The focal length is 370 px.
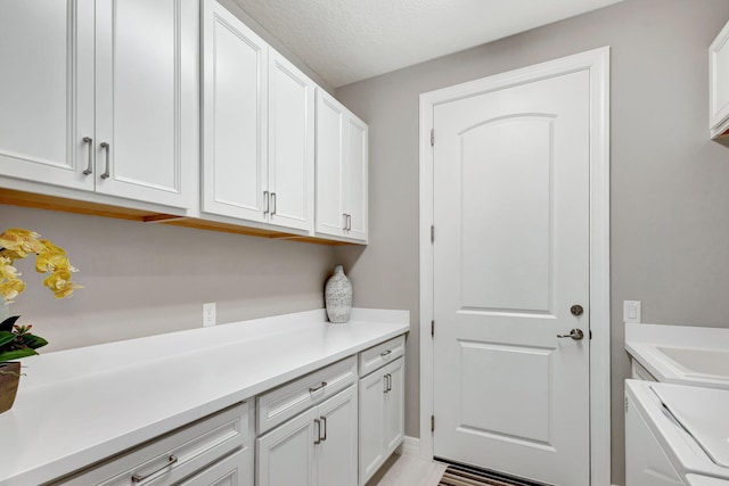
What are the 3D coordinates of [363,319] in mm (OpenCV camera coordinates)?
(-4, 555, 2658)

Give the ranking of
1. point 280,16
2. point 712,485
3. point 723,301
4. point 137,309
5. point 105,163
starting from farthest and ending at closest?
point 280,16 > point 723,301 > point 137,309 > point 105,163 > point 712,485

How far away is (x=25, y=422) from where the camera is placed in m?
0.91

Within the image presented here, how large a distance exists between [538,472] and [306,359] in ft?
5.24

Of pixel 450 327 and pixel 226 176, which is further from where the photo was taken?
pixel 450 327

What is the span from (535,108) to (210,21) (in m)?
1.79

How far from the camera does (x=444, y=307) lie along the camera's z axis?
2.40m

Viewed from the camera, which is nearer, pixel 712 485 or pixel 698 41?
pixel 712 485

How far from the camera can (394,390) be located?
7.55 feet

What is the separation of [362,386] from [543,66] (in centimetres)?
210

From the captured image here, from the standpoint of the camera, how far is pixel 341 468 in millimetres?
1691

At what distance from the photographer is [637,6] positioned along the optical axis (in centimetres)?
195

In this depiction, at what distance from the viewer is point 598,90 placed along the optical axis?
2.02 metres

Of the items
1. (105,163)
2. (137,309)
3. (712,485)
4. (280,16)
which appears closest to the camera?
(712,485)

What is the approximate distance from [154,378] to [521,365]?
1897 mm

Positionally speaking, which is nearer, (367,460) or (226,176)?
(226,176)

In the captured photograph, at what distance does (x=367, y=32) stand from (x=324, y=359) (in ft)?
6.23

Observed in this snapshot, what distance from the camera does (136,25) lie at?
3.95 ft

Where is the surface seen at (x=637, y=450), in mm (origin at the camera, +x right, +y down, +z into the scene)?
(888, 675, 1190)

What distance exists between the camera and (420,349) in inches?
96.6

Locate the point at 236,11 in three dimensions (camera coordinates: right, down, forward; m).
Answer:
(-0.70, -1.27, 2.01)

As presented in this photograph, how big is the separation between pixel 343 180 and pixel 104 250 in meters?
1.38

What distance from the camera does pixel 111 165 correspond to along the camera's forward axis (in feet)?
3.72
